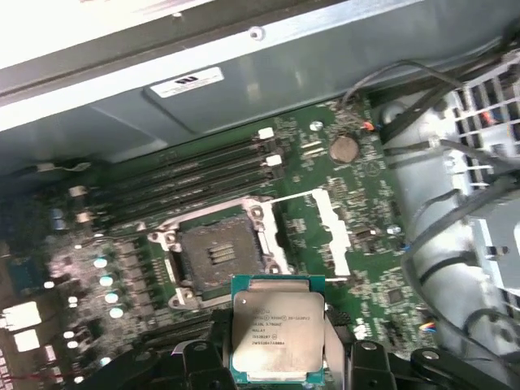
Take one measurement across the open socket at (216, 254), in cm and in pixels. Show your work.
True size ~ 8.9 cm
Opposite edges: (168, 269), (276, 236)
Size in pixels = sqrt((276 - 168)**2 + (269 - 236)**2) = 113 px
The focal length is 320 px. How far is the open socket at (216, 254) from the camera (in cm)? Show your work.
Depth = focal length * true size / size in pixels = 320 * 8.9 / 113 = 25.2 cm
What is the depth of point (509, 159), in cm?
20.9
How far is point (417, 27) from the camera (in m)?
0.158
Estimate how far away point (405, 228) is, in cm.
25.2
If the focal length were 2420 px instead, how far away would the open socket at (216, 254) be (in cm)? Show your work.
Depth = focal length * true size / size in pixels = 2420 * 8.9 / 113 = 190.6 cm
